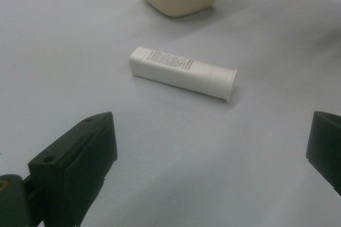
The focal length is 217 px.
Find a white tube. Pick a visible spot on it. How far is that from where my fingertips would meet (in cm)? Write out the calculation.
Where the fingertips would meet: pixel (208, 122), depth ≈ 11.4 cm
White tube: pixel (183, 73), depth ≈ 17.2 cm
Ahead = object depth - fingertip depth = 17.2 - 11.4 = 5.8 cm
Right of the fingertips ≈ -1.6 cm
Down from the fingertips ≈ -3.5 cm
Total distance = sqrt(ahead^2 + right^2 + down^2) = sqrt(5.8^2 + (-1.6)^2 + (-3.5)^2) = 7.0 cm
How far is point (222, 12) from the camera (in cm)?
28.1
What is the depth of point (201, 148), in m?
0.151
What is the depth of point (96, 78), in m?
0.189
